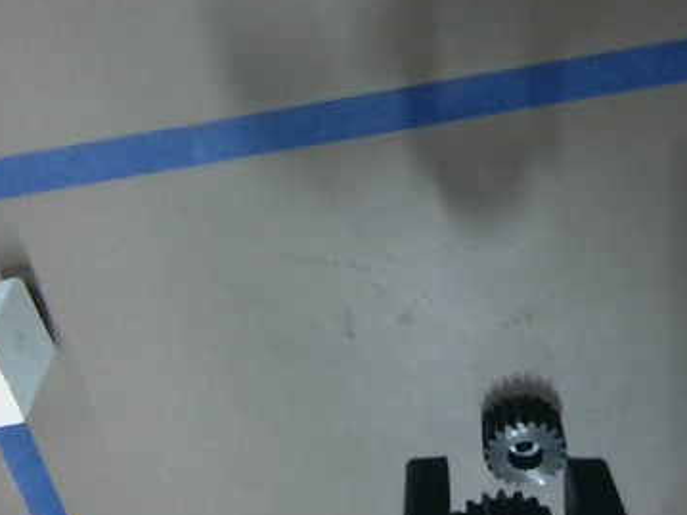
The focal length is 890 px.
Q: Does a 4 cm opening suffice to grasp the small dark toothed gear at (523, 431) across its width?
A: yes
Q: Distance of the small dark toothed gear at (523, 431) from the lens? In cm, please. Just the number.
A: 21.0
